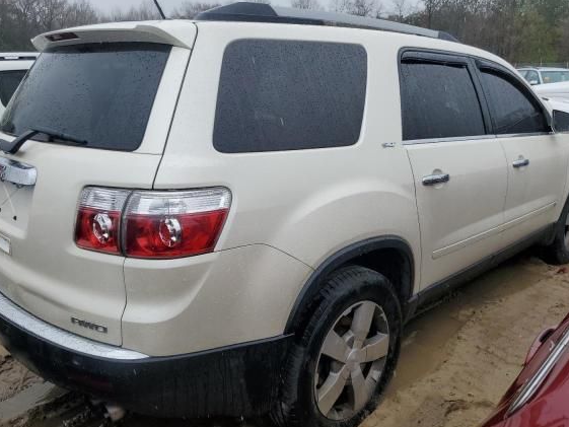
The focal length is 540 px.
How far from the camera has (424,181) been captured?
2691 mm

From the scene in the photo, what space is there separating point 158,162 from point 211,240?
319 millimetres

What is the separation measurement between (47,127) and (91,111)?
279 mm

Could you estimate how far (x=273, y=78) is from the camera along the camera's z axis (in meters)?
2.18

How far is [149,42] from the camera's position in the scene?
2.07 metres

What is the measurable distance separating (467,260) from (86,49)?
2.37 metres

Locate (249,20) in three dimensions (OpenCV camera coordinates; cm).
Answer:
(-15, -80, 225)

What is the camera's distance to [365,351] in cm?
248

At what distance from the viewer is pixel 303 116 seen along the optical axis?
225 centimetres

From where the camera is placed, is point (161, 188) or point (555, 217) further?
point (555, 217)

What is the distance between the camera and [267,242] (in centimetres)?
198

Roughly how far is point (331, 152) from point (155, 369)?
1.10m

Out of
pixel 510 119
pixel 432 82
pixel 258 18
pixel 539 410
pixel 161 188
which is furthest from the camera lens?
pixel 510 119

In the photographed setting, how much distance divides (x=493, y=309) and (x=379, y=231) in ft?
6.15

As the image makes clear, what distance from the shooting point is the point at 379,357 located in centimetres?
259

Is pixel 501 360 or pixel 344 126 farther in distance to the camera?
pixel 501 360

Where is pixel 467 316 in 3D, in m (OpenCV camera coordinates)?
(1.28, 0.72, 3.76)

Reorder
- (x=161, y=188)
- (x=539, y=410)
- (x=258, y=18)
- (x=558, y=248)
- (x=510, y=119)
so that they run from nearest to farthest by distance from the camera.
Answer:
(x=539, y=410)
(x=161, y=188)
(x=258, y=18)
(x=510, y=119)
(x=558, y=248)

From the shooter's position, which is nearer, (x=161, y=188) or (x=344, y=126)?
(x=161, y=188)

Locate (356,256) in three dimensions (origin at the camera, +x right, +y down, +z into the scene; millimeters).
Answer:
(316, 187, 2365)

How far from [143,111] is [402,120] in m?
1.30

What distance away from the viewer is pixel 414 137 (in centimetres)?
274

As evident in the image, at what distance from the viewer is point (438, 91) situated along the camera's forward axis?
9.95 feet
